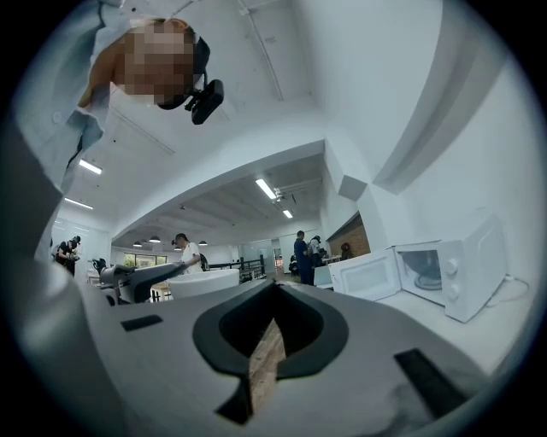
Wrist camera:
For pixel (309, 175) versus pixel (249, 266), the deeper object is pixel (249, 266).
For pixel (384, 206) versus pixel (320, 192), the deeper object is pixel (320, 192).
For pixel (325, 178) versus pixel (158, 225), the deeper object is pixel (158, 225).
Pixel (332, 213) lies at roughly 276 centimeters from the camera.
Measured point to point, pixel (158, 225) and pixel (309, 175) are 610 centimeters apart.
